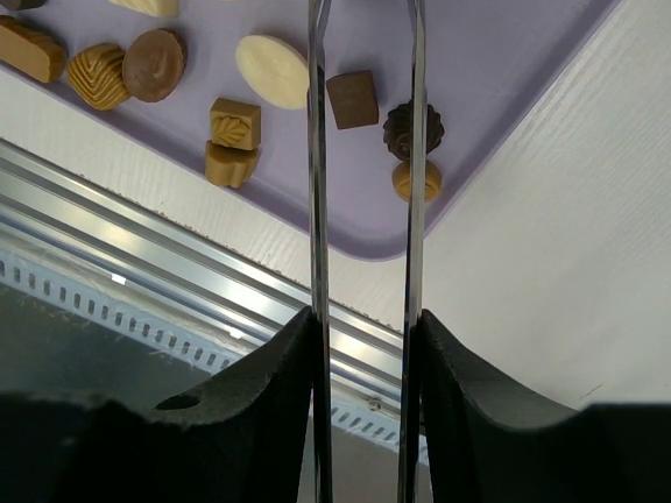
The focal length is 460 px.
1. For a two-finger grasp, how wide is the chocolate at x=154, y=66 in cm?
Just about 2.7cm.
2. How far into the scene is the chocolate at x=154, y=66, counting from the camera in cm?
Estimated at 20.9cm.
